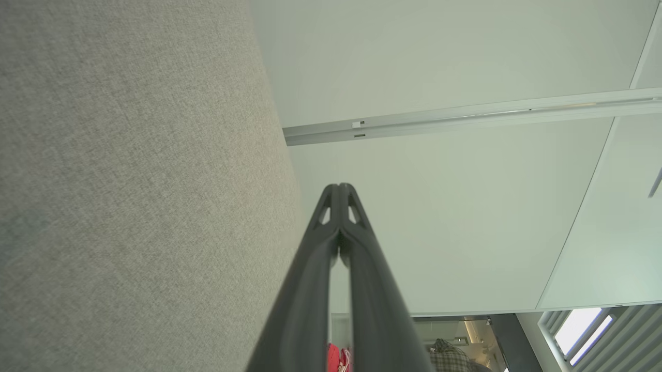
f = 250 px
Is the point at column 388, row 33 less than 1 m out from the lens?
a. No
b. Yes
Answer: b
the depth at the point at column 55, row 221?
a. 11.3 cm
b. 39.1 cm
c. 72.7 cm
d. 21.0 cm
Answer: a
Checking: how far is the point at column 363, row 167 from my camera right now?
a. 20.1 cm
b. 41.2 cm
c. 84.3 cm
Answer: c
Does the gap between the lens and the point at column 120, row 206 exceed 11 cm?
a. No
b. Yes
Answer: b
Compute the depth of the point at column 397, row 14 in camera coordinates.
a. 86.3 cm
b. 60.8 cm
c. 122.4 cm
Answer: b
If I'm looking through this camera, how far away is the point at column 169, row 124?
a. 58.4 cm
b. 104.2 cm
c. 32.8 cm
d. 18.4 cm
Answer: d
